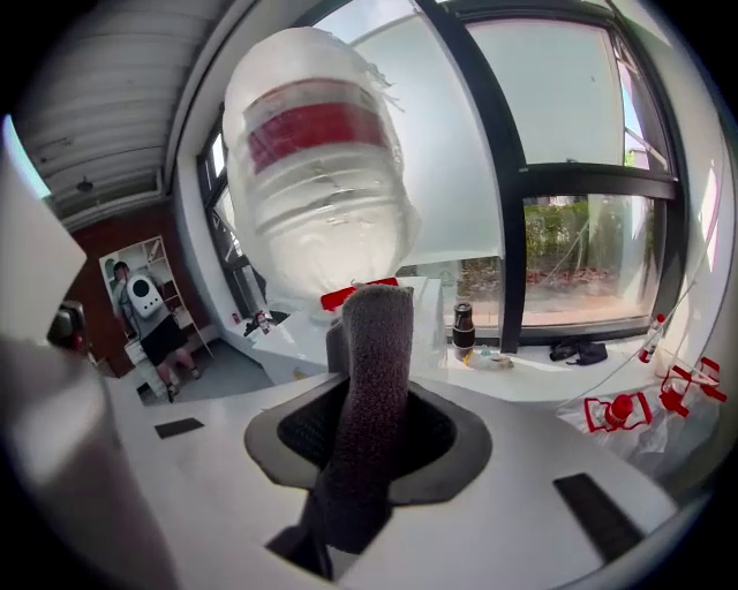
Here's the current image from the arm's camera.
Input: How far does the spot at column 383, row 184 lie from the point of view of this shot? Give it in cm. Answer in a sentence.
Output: The z-distance from the camera to the spot at column 383, row 184 is 19.1 centimetres.
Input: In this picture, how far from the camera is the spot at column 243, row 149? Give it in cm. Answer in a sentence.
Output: Measured from the camera, the spot at column 243, row 149 is 15.5 centimetres away.
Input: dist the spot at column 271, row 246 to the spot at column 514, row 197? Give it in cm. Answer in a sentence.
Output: From the spot at column 271, row 246 to the spot at column 514, row 197 it is 67.8 centimetres.
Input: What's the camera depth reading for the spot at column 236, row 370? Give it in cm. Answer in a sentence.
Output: Relative to the camera, the spot at column 236, row 370 sits at a depth of 160.9 centimetres.
